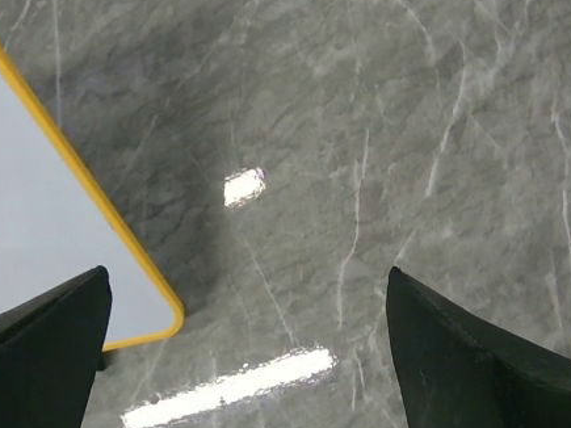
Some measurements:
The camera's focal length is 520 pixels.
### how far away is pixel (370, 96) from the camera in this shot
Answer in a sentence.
The camera is 0.338 m from pixel (370, 96).

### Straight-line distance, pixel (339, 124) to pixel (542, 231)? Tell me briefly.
Best guess: 0.142 m.

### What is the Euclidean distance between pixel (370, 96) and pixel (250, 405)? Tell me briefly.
About 0.227 m, straight-line.

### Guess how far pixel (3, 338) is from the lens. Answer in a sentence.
Pixel (3, 338) sits about 0.091 m away.

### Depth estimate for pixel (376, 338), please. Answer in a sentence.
The depth is 0.341 m.

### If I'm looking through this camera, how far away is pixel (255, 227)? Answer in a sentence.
It's 0.358 m away.

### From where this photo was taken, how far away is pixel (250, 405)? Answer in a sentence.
Its depth is about 0.362 m.

